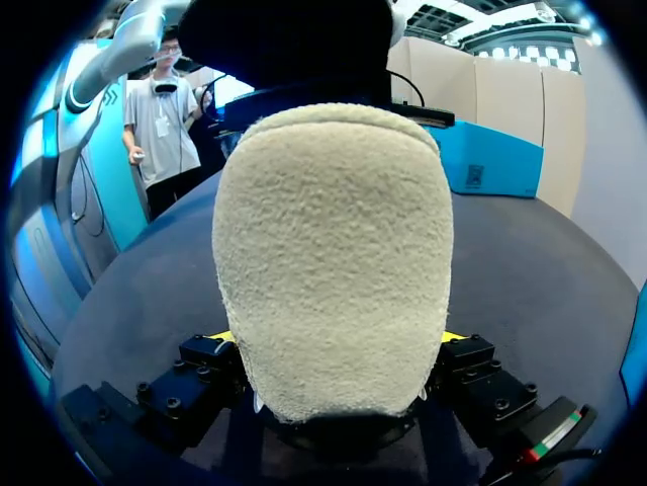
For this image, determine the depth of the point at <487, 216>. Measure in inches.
10.8in
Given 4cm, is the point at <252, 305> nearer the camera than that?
no
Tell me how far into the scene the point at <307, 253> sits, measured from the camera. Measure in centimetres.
4.9cm
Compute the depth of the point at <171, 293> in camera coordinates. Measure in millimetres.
164mm
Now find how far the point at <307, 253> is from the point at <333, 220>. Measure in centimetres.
1.0cm
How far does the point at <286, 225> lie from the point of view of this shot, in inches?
1.9in
